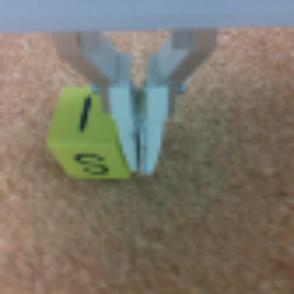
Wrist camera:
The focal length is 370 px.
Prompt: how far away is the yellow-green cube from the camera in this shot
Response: 24.3 cm.

